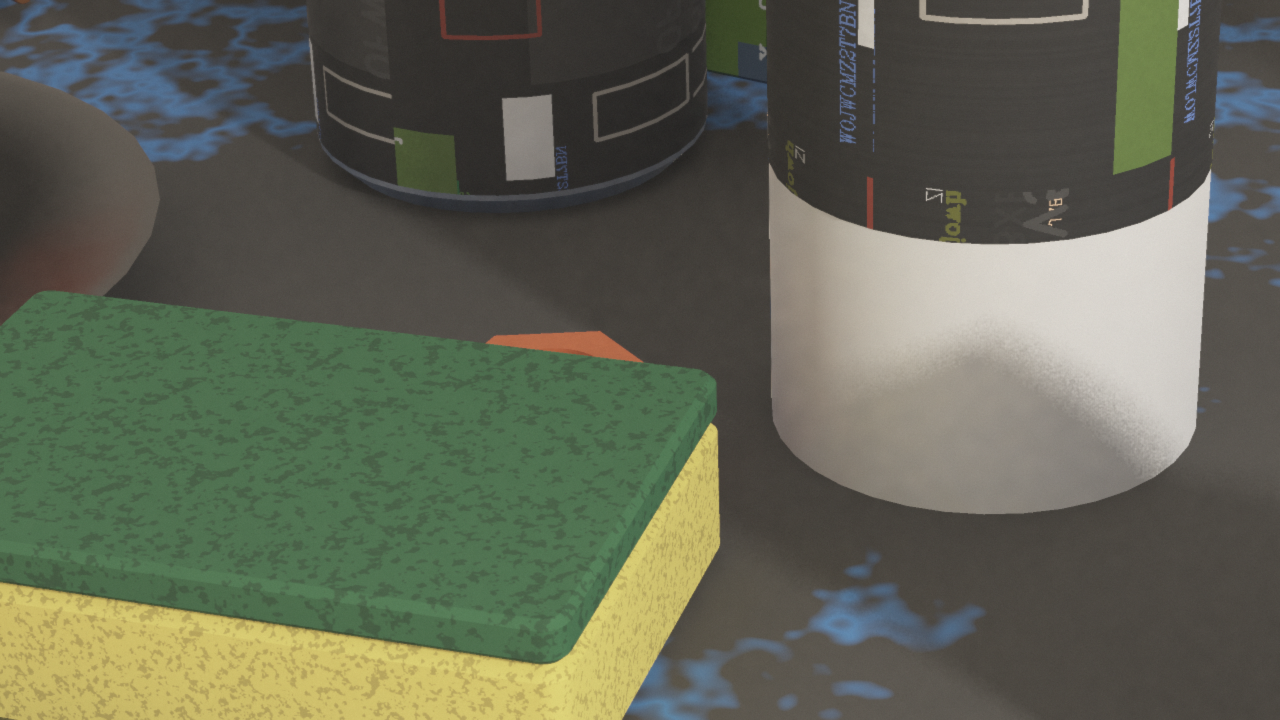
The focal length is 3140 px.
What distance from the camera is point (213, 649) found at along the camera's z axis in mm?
365

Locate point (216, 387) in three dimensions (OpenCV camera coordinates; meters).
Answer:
(-0.054, 0.004, 0.401)

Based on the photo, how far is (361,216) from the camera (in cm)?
50.9

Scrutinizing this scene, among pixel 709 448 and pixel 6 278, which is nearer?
pixel 709 448

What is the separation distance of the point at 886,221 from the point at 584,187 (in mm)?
109

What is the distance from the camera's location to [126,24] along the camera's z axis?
1.928 ft

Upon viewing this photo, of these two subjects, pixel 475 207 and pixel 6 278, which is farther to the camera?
pixel 475 207

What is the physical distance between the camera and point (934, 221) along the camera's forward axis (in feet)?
1.316

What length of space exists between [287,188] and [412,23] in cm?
4.3

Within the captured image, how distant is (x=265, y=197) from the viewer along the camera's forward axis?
0.517 meters

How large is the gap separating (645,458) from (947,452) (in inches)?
2.09

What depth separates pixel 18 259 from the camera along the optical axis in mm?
475

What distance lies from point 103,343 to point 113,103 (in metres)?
0.149

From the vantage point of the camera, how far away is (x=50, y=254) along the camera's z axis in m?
0.472

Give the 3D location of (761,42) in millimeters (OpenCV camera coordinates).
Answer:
(21, -56, 549)

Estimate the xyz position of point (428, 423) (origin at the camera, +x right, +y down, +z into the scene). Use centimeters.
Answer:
(-2.6, 0.8, 39.1)

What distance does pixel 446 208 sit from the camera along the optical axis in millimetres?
509

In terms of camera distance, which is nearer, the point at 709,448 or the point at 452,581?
the point at 452,581

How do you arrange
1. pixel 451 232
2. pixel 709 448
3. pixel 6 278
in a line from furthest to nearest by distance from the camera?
pixel 451 232, pixel 6 278, pixel 709 448

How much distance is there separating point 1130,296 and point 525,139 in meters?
0.124

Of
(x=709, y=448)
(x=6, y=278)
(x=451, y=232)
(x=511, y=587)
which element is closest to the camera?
(x=511, y=587)

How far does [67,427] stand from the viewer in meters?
0.393

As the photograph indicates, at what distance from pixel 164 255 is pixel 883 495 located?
0.447ft
